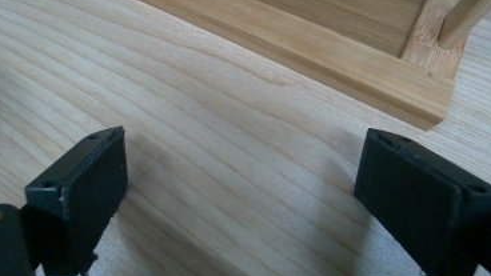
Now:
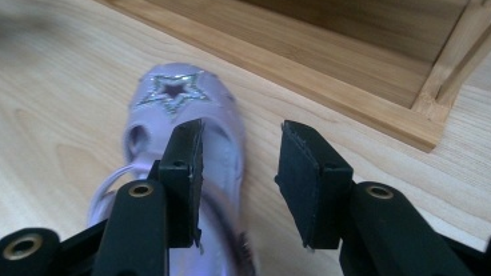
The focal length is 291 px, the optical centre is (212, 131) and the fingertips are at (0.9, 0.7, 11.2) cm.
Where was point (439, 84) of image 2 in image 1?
[442, 16]
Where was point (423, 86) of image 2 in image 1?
[418, 19]
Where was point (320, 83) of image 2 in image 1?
[260, 19]
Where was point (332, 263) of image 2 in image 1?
out of view
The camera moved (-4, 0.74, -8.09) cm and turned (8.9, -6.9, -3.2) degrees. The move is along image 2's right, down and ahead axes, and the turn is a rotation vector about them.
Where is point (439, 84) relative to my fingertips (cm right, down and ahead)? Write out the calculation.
Same point in image 1: (442, 16)
Lens distortion: small
Corrected for the turn = (442, 16) rotated by (-8.9, 6.9, 3.2) degrees = (497, 71)
Shift in x = 497 - 439 = 58 px
Pixels from centre = 497 - 212 = 285 px
Depth = (focal length · move right - pixels from centre · move ahead) / shift = (291 · (-4) - 285 · (-8.09)) / 58 = (-1164 - (-2305.65)) / 58 = 1141.65 / 58 = 19.7 cm
Right of the camera ≈ 15.5 cm
Down from the camera ≈ -3.2 cm
Offset = (right, down, depth) - fingertips = (15.5, -3.2, 19.7) - (0.9, 0.7, 11.2) = (14.6, -3.9, 8.5) cm
Would the fingertips close on that exact spot? no
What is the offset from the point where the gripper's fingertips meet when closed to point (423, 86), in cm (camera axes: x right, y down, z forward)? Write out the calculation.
Same point in image 1: (418, 19)
Lens distortion: small
Corrected for the turn = (418, 19) rotated by (-8.9, 6.9, 3.2) degrees = (470, 73)
Shift in x = 470 - 423 = 47 px
Pixels from centre = 470 - 212 = 258 px
Depth = (focal length · move right - pixels from centre · move ahead) / shift = (291 · (-4) - 258 · (-8.09)) / 47 = (-1164 - (-2087.22)) / 47 = 923.22 / 47 = 19.6 cm
Right of the camera = (x - centre x) · depth / focal length = (423 - 212) · 19.6 / 291 = 14.2 cm
Down from the camera = (y - centre y) · depth / focal length = (86 - 131) · 19.6 / 291 = -3.0 cm
Offset = (right, down, depth) - fingertips = (14.2, -3.0, 19.6) - (0.9, 0.7, 11.2) = (13.3, -3.7, 8.4) cm
Would the fingertips close on that exact spot? no
